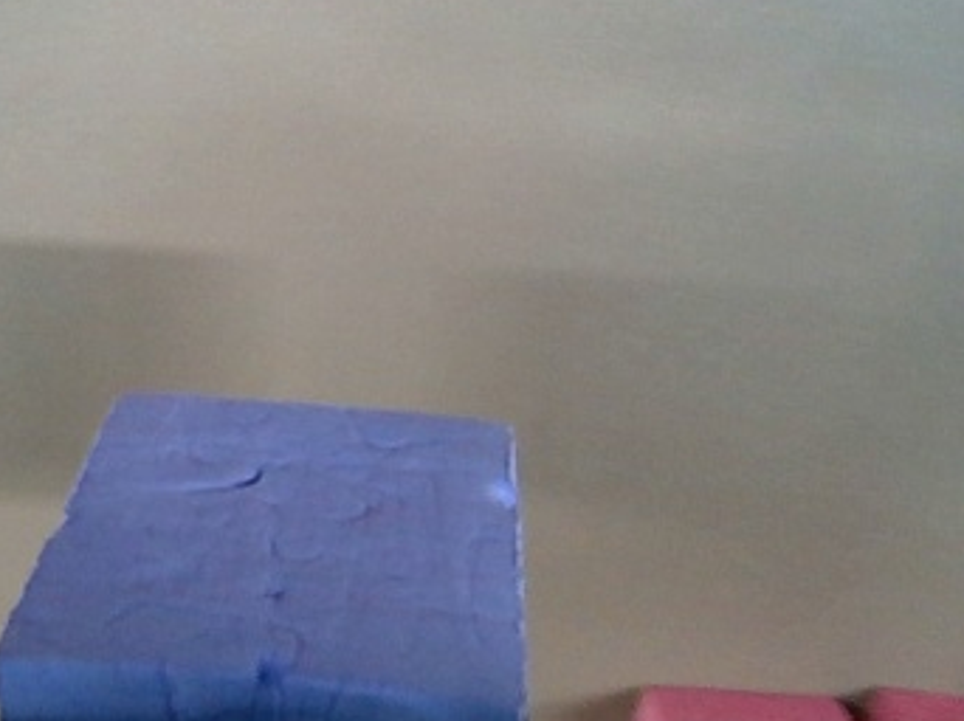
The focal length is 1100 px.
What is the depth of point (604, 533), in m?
0.307
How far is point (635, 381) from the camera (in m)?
0.288
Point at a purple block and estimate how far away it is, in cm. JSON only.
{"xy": [263, 646], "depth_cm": 12.5}
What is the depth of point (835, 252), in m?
0.275
